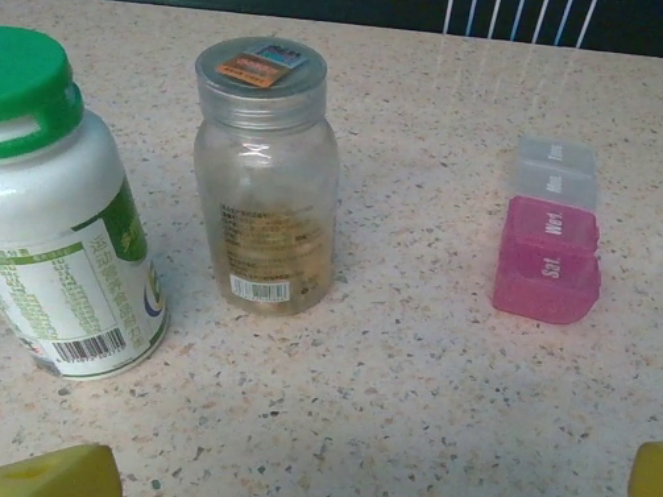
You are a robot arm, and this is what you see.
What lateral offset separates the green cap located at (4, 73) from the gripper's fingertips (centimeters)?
8.5 centimeters to the left
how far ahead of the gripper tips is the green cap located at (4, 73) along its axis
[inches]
~2.3 inches
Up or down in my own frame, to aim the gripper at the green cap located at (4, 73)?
up
